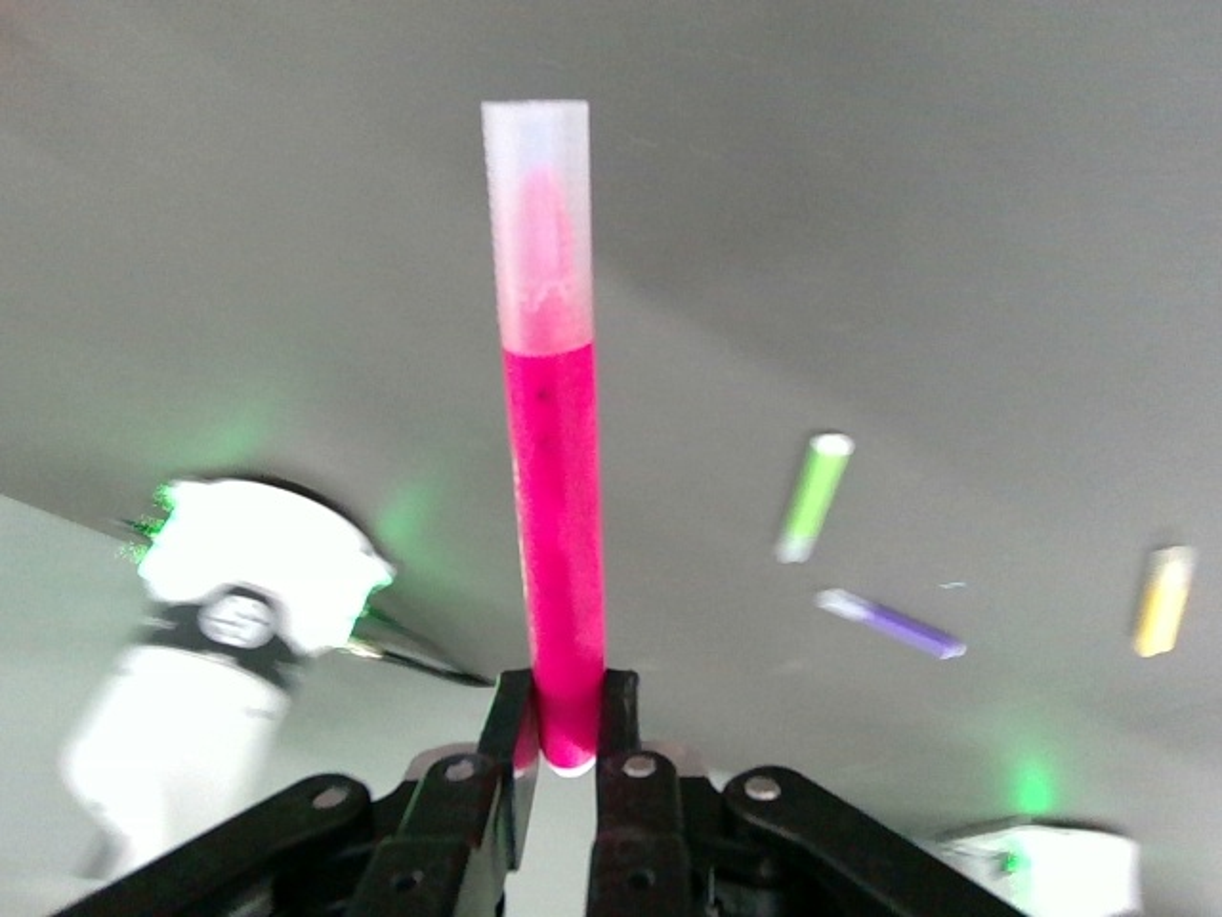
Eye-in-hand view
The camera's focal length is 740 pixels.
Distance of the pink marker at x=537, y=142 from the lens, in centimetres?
It's about 10.3 centimetres away.
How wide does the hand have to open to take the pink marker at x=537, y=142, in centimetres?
1.5 centimetres or so.
